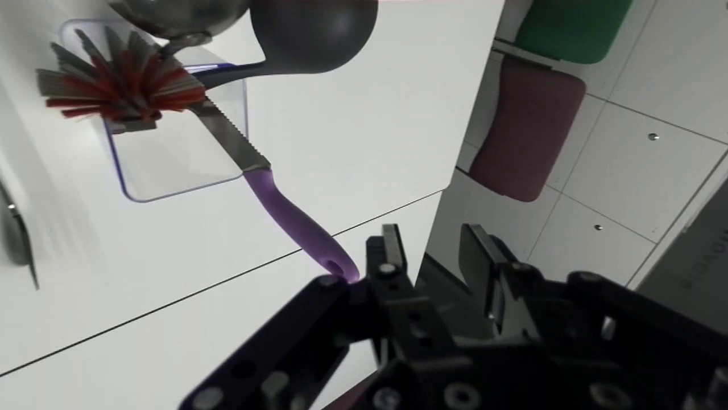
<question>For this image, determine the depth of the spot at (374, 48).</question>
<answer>It's about 0.60 meters away.</answer>
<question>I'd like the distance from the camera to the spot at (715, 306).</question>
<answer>The spot at (715, 306) sits about 1.81 meters away.</answer>
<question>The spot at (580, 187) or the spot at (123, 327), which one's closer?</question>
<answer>That would be the spot at (123, 327).</answer>
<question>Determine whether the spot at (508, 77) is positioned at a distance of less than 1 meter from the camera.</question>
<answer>no</answer>
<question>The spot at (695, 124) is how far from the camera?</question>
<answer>It's 1.20 meters away.</answer>
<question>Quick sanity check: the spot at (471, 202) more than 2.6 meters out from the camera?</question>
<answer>no</answer>
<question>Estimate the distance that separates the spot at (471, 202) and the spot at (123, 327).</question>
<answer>I'd say 1.71 meters.</answer>
